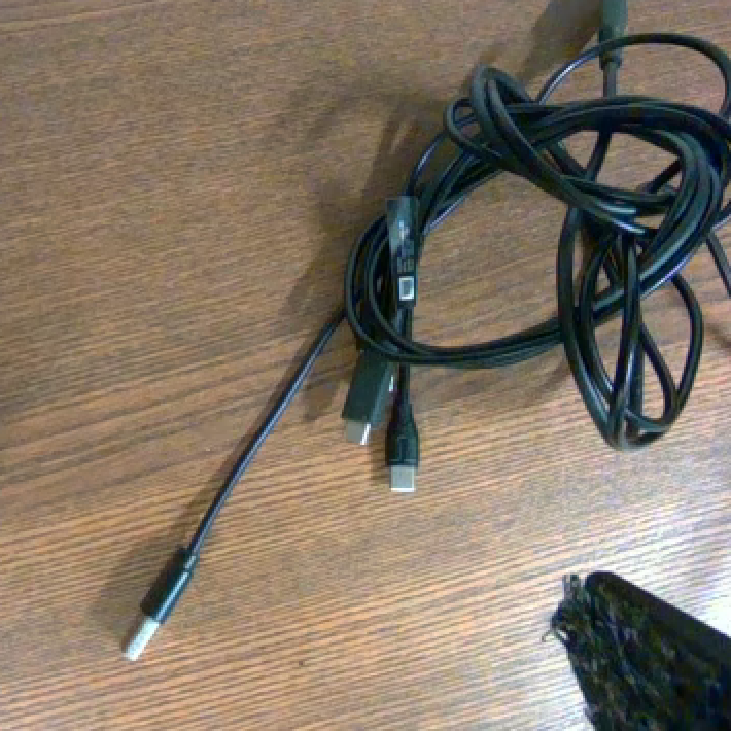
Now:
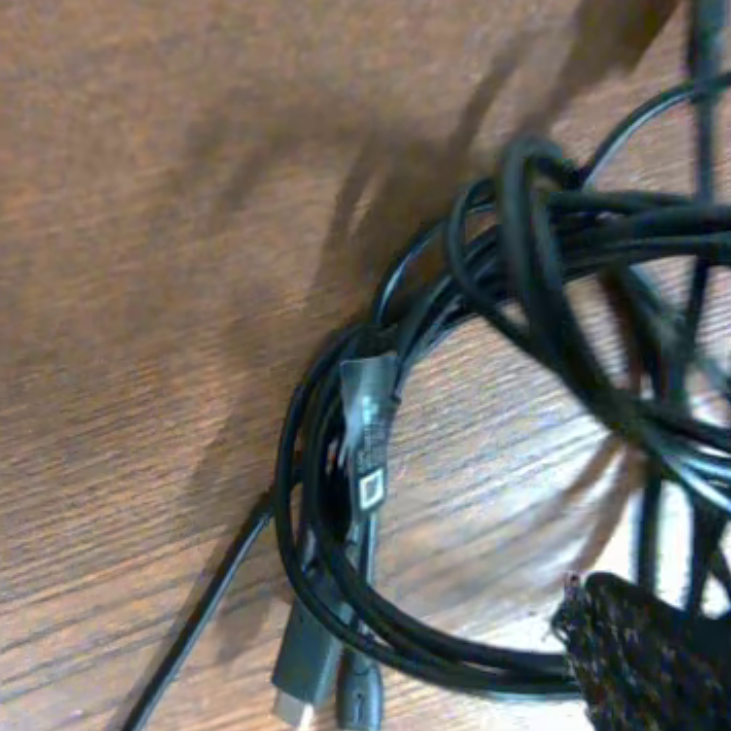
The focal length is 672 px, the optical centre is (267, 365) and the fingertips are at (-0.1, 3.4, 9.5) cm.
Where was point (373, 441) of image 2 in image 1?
[407, 254]
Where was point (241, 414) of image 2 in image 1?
[321, 259]
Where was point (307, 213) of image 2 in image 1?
[363, 140]
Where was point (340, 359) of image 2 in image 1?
[386, 215]
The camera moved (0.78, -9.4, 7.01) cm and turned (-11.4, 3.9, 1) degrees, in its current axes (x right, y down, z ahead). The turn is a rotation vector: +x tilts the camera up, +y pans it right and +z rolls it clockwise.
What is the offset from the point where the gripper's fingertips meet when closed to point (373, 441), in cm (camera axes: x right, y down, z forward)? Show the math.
In image 1: (407, 254)
Lens distortion: small
With the camera's turn undone = (407, 254) rotated by (11.4, -3.9, -1) degrees = (363, 110)
Shift in y = 110 - 441 = -331 px
Pixels from centre = 110 - 365 = -255 px
Depth = (focal length * move down - pixels from centre * move ahead) / shift = (672 * (-9.4) - (-255) * 7.01) / (-331) = (-6316.8 - (-1787.55)) / (-331) = -4529.25 / (-331) = 13.7 cm
Right of the camera = (x - centre x) * depth / focal length = (373 - 267) * 13.7 / 672 = 2.2 cm
Down from the camera = (y - centre y) * depth / focal length = (441 - 365) * 13.7 / 672 = 1.5 cm
From the fingertips = (right, down, depth) - fingertips = (2.2, 1.5, 13.7) - (-0.1, 3.4, 9.5) = (2.3, -1.9, 4.2) cm
Between the fingers? no
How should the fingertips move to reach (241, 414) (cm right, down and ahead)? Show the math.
In image 1: (321, 259)
Lens distortion: small
With the camera's turn undone = (321, 259) rotated by (11.4, -3.9, -1) degrees = (273, 116)
Shift in y = 116 - 414 = -298 px
Pixels from centre = 116 - 365 = -249 px
Depth = (focal length * move down - pixels from centre * move ahead) / shift = (672 * (-9.4) - (-249) * 7.01) / (-298) = (-6316.8 - (-1745.49)) / (-298) = -4571.31 / (-298) = 15.3 cm
Right of the camera = (x - centre x) * depth / focal length = (241 - 267) * 15.3 / 672 = -0.6 cm
Down from the camera = (y - centre y) * depth / focal length = (414 - 365) * 15.3 / 672 = 1.1 cm
From the fingertips = (right, down, depth) - fingertips = (-0.6, 1.1, 15.3) - (-0.1, 3.4, 9.5) = (-0.5, -2.3, 5.8) cm
Between the fingers? no
